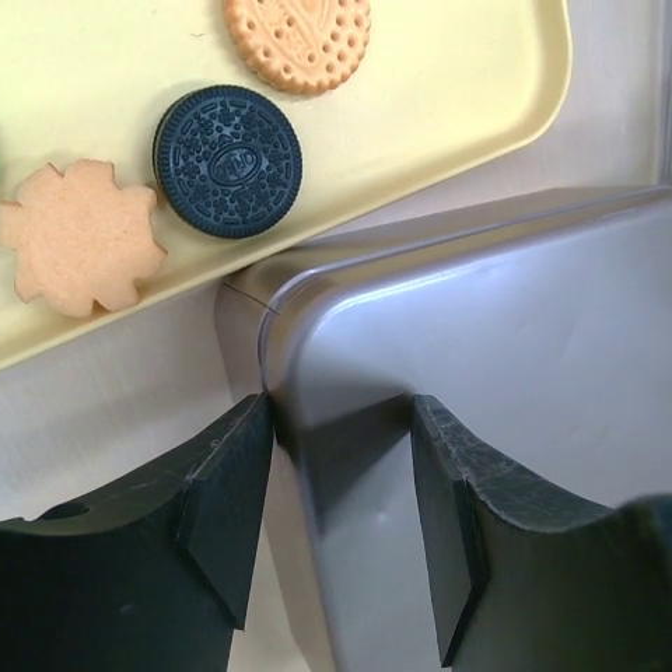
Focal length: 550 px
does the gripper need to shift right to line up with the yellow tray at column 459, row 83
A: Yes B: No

A

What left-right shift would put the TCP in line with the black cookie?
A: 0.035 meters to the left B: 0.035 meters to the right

A

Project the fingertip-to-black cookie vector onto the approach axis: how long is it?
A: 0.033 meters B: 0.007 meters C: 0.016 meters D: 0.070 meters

D

